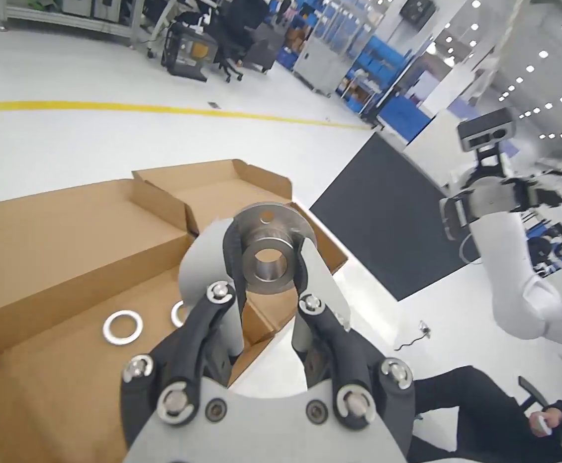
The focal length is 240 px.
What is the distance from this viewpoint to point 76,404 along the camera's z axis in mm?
239

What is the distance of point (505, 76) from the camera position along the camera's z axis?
5780 millimetres

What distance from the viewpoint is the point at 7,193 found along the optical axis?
0.96 m

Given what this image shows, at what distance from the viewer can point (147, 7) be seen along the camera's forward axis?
2505mm

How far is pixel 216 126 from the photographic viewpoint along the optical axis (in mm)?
2347

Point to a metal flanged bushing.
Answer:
(266, 260)

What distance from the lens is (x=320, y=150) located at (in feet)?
11.48

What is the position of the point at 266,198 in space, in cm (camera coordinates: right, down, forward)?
(-3.8, -8.8, 63.8)

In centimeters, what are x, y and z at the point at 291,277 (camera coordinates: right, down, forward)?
(0.6, 2.6, 13.5)

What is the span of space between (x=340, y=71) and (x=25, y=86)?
6049mm

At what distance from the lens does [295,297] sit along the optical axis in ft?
1.72

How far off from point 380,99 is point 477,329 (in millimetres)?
5905

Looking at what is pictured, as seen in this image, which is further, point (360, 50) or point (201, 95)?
point (360, 50)

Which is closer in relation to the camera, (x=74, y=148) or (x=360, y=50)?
(x=74, y=148)

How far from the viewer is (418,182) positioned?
3.748 feet

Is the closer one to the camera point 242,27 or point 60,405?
point 60,405

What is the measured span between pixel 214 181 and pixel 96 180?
1.05 m

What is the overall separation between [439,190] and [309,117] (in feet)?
11.93
